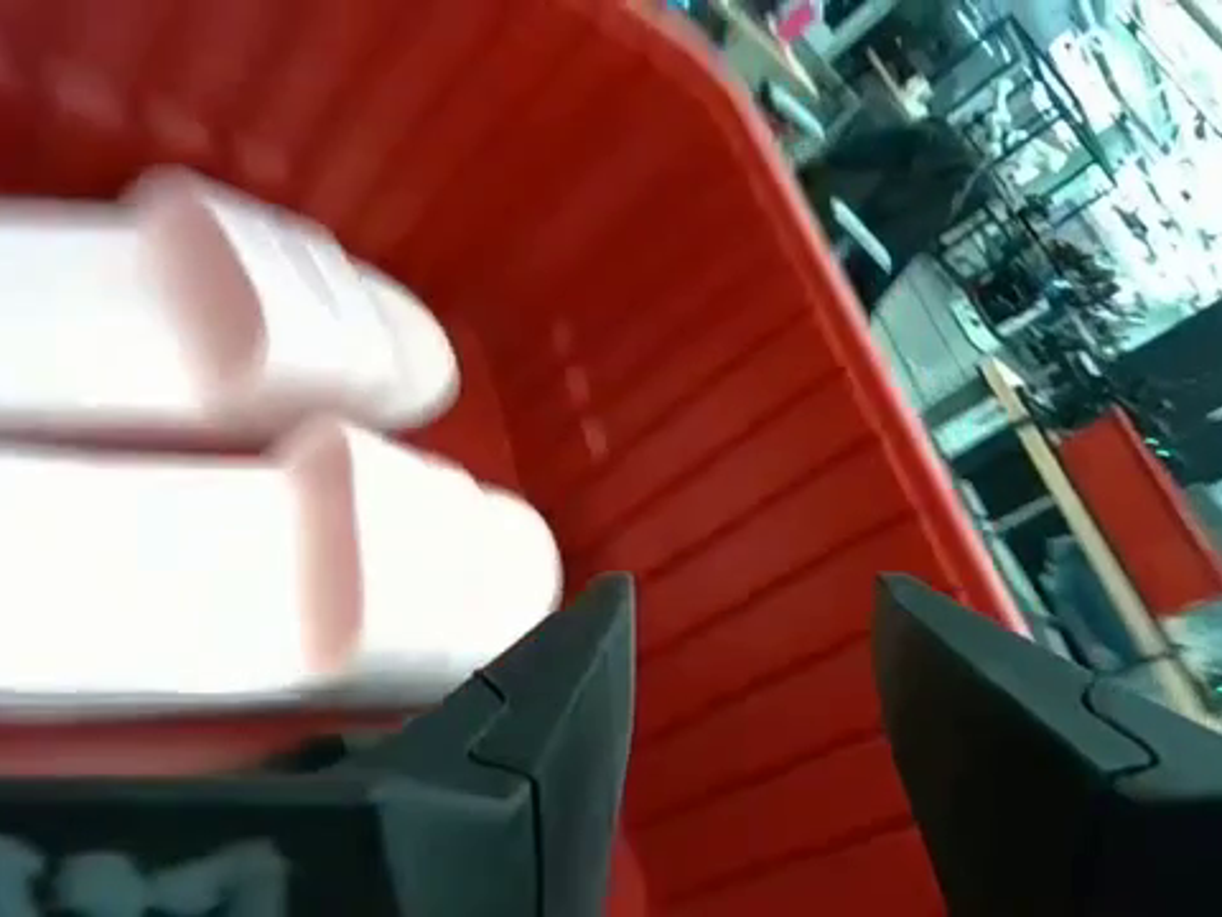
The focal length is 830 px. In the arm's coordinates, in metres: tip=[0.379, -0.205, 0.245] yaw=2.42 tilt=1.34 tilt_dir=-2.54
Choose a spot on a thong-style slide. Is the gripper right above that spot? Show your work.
Thong-style slide: at (87, 584)
Going straight down, the gripper lands: below the image
Offset right in the image ≈ -0.056 m
Offset up in the image ≈ 0.093 m
Image right, in the arm's axes = (cos(yaw), sin(yaw)) = (cos(2.42), sin(2.42)) = (-0.751, 0.661)
Image up, in the arm's axes = (-sin(yaw), cos(yaw)) = (-0.661, -0.751)
Move = offset right × image right + offset up × image up = -0.056 × (-0.751, 0.661) + 0.093 × (-0.661, -0.751) = (-0.019, -0.107) m
Target = tip + move = (0.379, -0.205) + (-0.019, -0.107) = (0.360, -0.312) m
Distance to move = √((-0.019)² + (-0.107)²) = 0.109 m
Lined up (within 0.02 m)? 0.109 ≥ 0.02, so no
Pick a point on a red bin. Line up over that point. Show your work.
Red bin: at (518, 141)
Going straight down, the gripper lands: below the image
Offset right in the image ≈ -0.022 m
Offset up in the image ≈ 0.322 m
Image right, in the arm's axes = (cos(yaw), sin(yaw)) = (cos(2.42), sin(2.42)) = (-0.751, 0.661)
Image up, in the arm's axes = (-sin(yaw), cos(yaw)) = (-0.661, -0.751)
Move = offset right × image right + offset up × image up = -0.022 × (-0.751, 0.661) + 0.322 × (-0.661, -0.751) = (-0.196, -0.256) m
Target = tip + move = (0.379, -0.205) + (-0.196, -0.256) = (0.183, -0.461) m
Distance to move = √((-0.196)² + (-0.256)²) = 0.322 m
Already lined up (within 0.02 m)? 0.322 ≥ 0.02, so no
